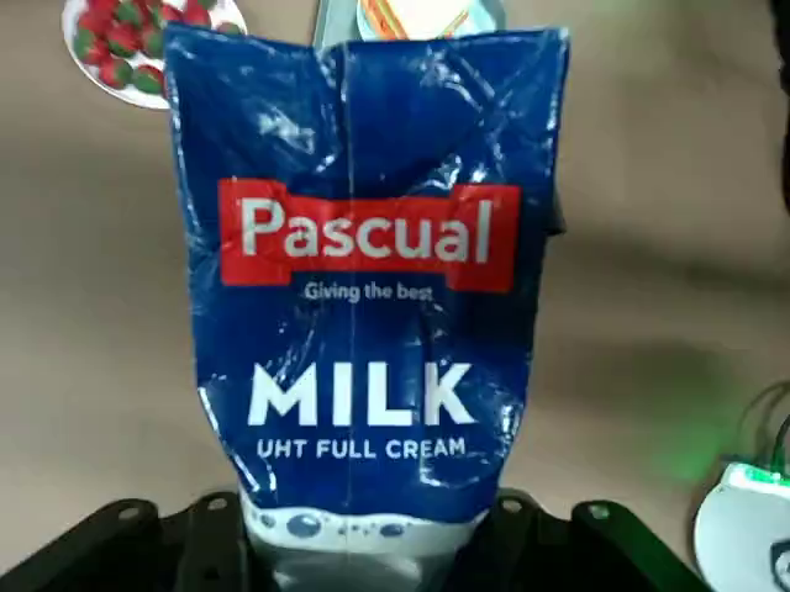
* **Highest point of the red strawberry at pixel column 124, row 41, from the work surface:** 2.4 cm.
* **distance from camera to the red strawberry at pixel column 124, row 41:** 51.0 cm.
